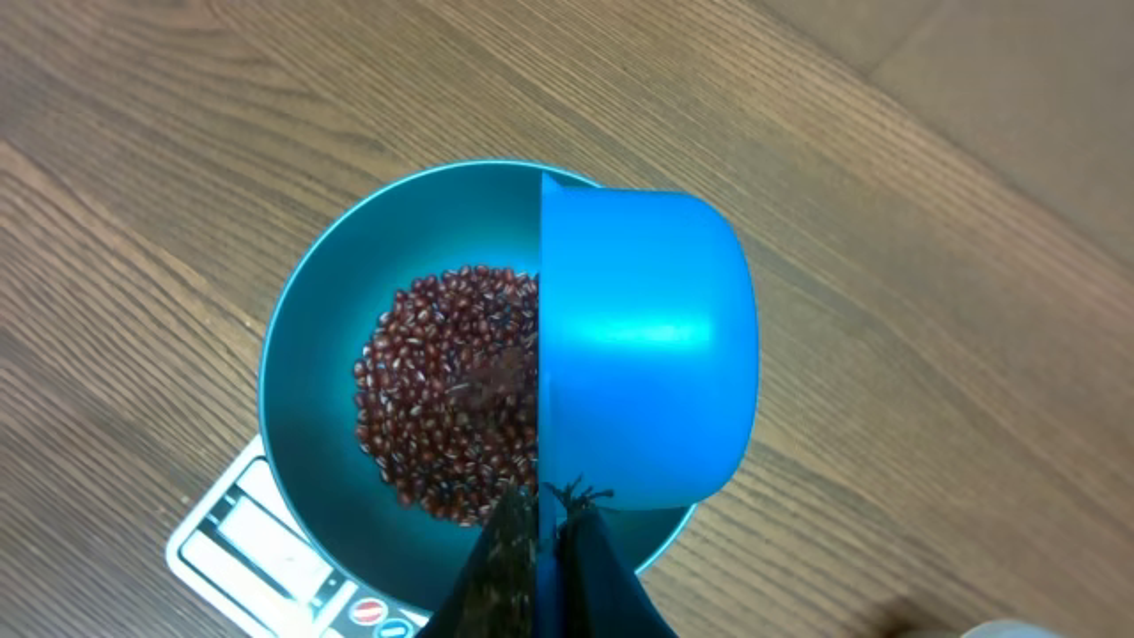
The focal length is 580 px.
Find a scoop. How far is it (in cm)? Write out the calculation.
Location: (647, 346)
Edges: (541, 344), (757, 344)
Span in pixels = 757 - 541 = 216 px
Real span ≈ 4.2 cm
Distance = focal length × real span / span in pixels = 580 × 4.2 / 216 = 11.3 cm
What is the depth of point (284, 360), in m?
0.206
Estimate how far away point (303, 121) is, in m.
0.327
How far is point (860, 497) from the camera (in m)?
0.326
